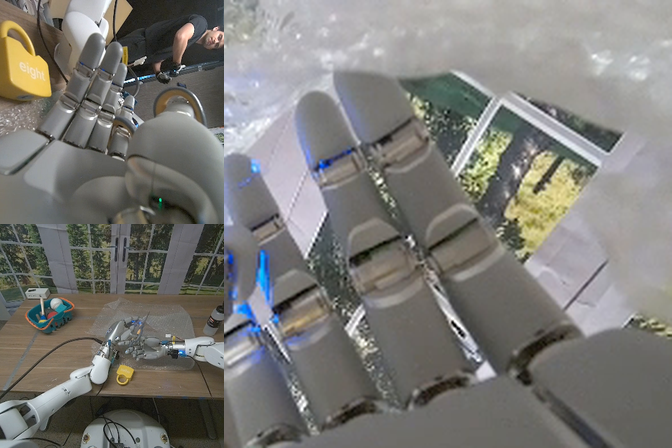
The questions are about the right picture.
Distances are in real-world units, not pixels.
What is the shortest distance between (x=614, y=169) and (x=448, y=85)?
0.599 feet

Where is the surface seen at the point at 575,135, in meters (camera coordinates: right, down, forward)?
(0.111, -0.075, 0.557)

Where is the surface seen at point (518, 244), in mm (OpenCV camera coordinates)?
(66, 22, 576)

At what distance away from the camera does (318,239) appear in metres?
0.665

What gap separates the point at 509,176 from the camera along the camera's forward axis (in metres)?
0.579

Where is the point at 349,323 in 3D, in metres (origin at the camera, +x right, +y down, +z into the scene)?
(-0.126, 0.119, 0.643)

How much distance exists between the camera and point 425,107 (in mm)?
603

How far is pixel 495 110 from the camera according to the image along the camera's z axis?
0.578 metres

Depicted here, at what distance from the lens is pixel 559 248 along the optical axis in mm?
563

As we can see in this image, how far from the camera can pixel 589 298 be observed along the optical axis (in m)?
0.552

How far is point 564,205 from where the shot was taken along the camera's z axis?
0.562 m

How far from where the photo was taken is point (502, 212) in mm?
582

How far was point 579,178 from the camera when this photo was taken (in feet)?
1.831
